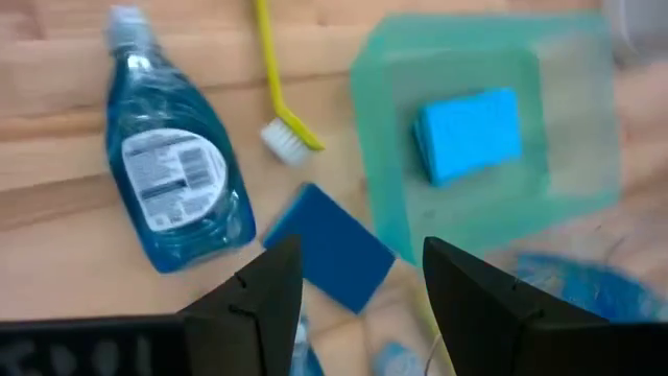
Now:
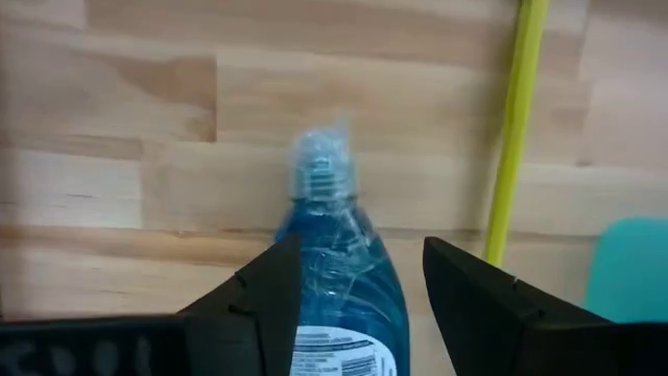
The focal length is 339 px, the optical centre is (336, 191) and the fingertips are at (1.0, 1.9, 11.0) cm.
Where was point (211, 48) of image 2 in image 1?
out of view
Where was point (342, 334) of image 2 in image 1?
[172, 132]
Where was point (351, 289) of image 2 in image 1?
[168, 97]
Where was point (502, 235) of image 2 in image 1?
[276, 80]
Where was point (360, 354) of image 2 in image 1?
[189, 146]
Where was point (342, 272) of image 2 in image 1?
[158, 86]
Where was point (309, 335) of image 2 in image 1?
[147, 138]
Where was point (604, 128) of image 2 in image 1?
out of view
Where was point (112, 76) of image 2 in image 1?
out of view
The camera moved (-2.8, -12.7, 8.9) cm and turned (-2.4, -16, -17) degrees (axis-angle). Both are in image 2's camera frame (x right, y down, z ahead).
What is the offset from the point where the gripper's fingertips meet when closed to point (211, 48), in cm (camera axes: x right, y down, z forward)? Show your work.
Same point in image 1: out of view, so can't triangulate
Depth by eye ~ 15.7 cm
Right of the camera = (x - centre x) * depth / focal length = (211 - 336) * 15.7 / 339 = -5.8 cm
Down from the camera = (y - centre y) * depth / focal length = (48 - 191) * 15.7 / 339 = -6.6 cm
Offset = (right, down, depth) - fingertips = (-5.8, -6.6, 15.7) - (1.0, 1.9, 11.0) = (-6.8, -8.5, 4.7) cm
Between the fingers? no
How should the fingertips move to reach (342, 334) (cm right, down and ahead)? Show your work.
Same point in image 1: (172, 132)
Lens distortion: small
With the camera's turn undone = (172, 132) rotated by (2.4, 16, 17) degrees = (299, 94)
Parallax in y = 94 - 334 = -240 px
Pixels from centre = 94 - 191 = -97 px
Depth = (focal length * move down - pixels from centre * move ahead) / parallax = (339 * (-12.7) - (-97) * 8.9) / (-240) = (-4305.3 - (-863.3)) / (-240) = -3442 / (-240) = 14.3 cm
Right of the camera = (x - centre x) * depth / focal length = (342 - 336) * 14.3 / 339 = 0.3 cm
Down from the camera = (y - centre y) * depth / focal length = (334 - 191) * 14.3 / 339 = 6.0 cm
Offset = (right, down, depth) - fingertips = (0.3, 6.0, 14.3) - (1.0, 1.9, 11.0) = (-0.7, 4.1, 3.3) cm
Between the fingers? no
